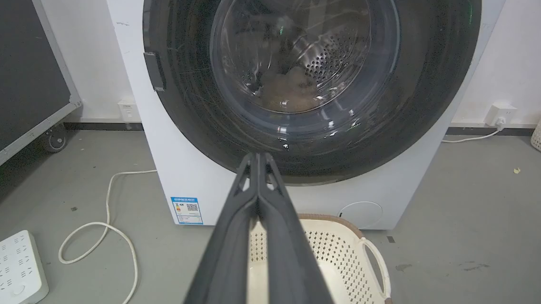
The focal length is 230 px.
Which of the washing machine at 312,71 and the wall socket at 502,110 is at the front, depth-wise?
washing machine
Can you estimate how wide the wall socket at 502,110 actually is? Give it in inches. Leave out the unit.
4.1
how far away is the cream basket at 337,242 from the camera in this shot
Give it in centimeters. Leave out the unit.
54.1
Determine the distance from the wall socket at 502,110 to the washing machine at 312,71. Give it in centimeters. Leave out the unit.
109.6
